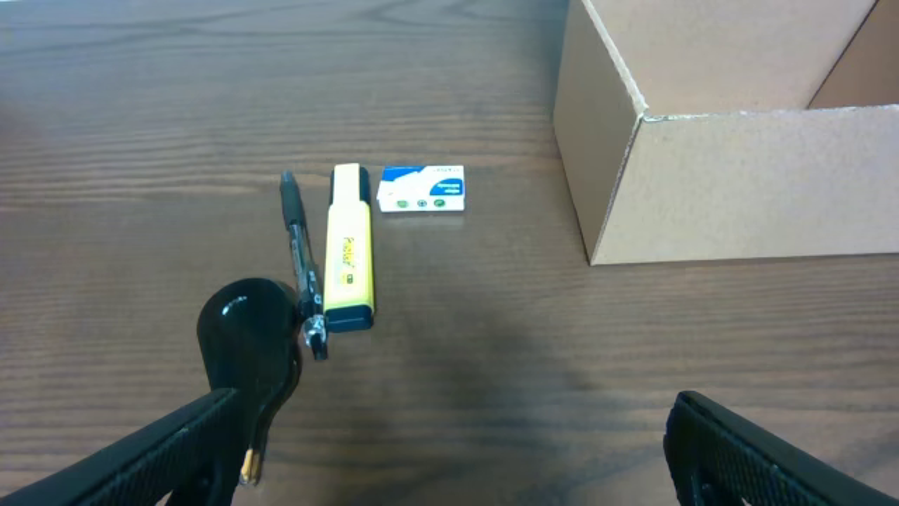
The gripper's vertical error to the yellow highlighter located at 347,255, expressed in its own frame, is 38 mm down.
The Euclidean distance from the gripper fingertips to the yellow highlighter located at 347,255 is 167 mm.
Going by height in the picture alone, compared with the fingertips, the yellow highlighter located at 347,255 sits higher.
